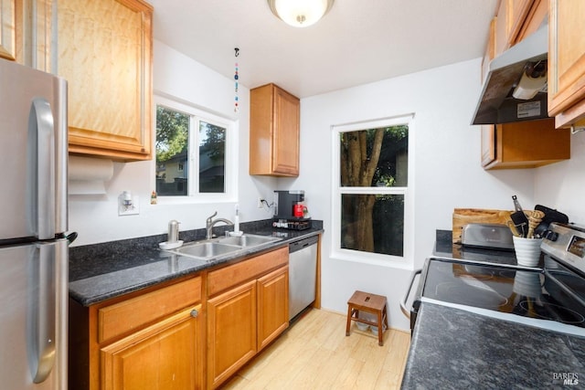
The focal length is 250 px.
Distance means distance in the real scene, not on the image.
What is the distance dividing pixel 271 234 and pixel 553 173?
2.08 m

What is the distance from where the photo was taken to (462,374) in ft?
1.77

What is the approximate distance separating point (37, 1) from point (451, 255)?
7.91 feet

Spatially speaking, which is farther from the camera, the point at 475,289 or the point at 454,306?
the point at 475,289

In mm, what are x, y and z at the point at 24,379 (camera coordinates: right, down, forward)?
(-784, 539, 738)

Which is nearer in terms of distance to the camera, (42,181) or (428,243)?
(42,181)

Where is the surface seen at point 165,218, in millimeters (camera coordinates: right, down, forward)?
(-956, 180, 1909)

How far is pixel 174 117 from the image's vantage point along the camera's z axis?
207cm

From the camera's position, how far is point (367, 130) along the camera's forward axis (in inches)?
104

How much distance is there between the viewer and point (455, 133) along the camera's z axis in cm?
212

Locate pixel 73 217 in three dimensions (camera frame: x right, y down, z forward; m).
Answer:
(-1.24, 0.13, 1.44)

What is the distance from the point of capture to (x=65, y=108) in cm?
83

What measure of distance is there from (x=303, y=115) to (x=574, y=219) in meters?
2.34

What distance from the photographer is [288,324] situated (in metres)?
2.23

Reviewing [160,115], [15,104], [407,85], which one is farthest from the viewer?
[407,85]

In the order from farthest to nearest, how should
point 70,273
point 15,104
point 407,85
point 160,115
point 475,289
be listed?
1. point 407,85
2. point 160,115
3. point 70,273
4. point 475,289
5. point 15,104

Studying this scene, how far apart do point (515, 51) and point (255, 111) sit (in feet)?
7.17

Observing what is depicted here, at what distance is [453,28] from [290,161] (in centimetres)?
171

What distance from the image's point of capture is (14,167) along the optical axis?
709 mm

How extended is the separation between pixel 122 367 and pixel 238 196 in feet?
5.35

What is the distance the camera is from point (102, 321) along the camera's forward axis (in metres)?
1.04

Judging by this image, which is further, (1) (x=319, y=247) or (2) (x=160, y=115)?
(1) (x=319, y=247)

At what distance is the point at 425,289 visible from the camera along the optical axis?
1.03m
